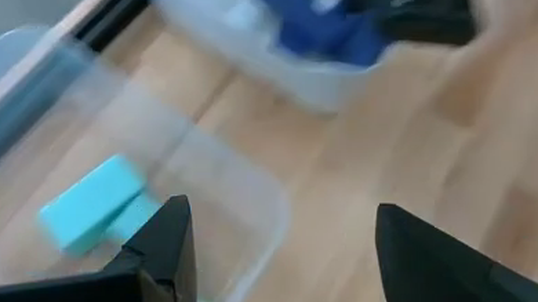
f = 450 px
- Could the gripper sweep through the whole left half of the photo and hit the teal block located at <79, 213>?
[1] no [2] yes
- [2] yes
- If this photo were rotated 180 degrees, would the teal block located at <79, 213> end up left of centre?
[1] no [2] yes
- [1] no
